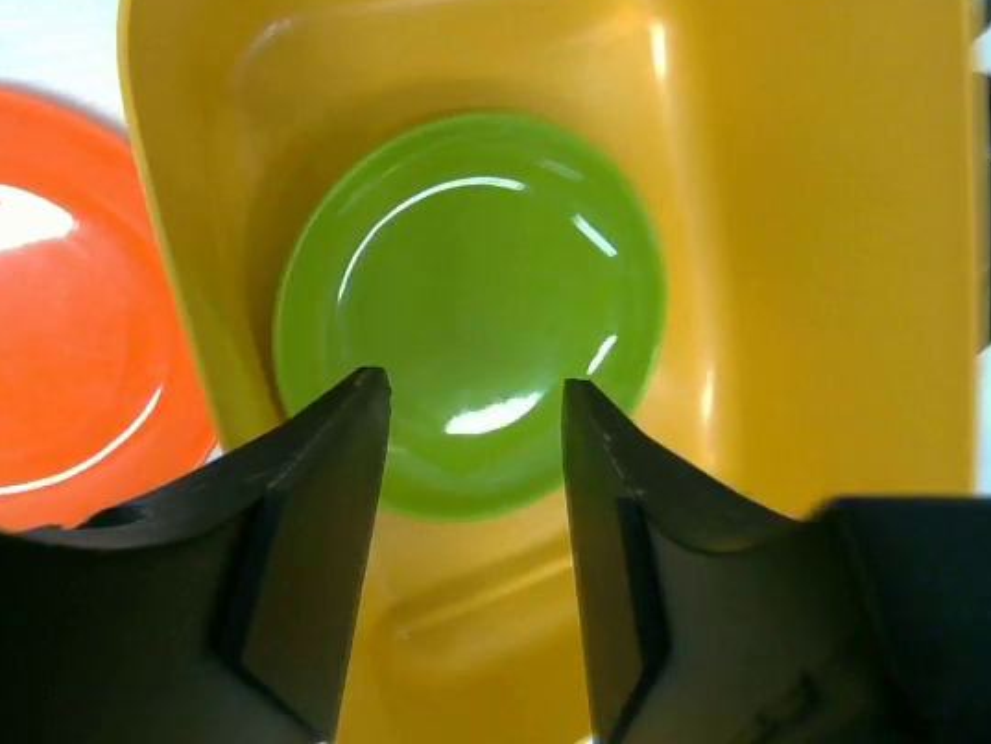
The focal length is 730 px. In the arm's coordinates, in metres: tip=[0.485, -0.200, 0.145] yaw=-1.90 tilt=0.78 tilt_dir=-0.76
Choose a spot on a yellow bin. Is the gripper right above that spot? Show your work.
Yellow bin: at (748, 24)
Where the gripper would land: (360, 299)
Error right in the picture ≈ 0.137 m
Error up in the picture ≈ 0.095 m
Picture right, in the arm's axes = (cos(yaw), sin(yaw)) = (cos(-1.90), sin(-1.90)) = (-0.323, -0.946)
Picture up, in the arm's axes = (-sin(yaw), cos(yaw)) = (0.946, -0.323)
Move = error right × picture right + error up × picture up = 0.137 × (-0.323, -0.946) + 0.095 × (0.946, -0.323) = (0.046, -0.160) m
Target = tip + move = (0.485, -0.200) + (0.046, -0.160) = (0.531, -0.360) m
Distance to move = √(0.046² + (-0.160)²) = 0.166 m
Lined up (within 0.02 m)? 0.166 ≥ 0.02, so no
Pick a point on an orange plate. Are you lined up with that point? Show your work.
Orange plate: at (59, 403)
Where the gripper would land: (360, 299)
Error right in the picture ≈ -0.096 m
Error up in the picture ≈ -0.031 m
Picture right, in the arm's axes = (cos(yaw), sin(yaw)) = (cos(-1.90), sin(-1.90)) = (-0.323, -0.946)
Picture up, in the arm's axes = (-sin(yaw), cos(yaw)) = (0.946, -0.323)
Move = error right × picture right + error up × picture up = -0.096 × (-0.323, -0.946) + (-0.031) × (0.946, -0.323) = (0.002, 0.101) m
Target = tip + move = (0.485, -0.200) + (0.002, 0.101) = (0.487, -0.099) m
Distance to move = √(0.002² + 0.101²) = 0.101 m
Lined up (within 0.02 m)? 0.101 ≥ 0.02, so no
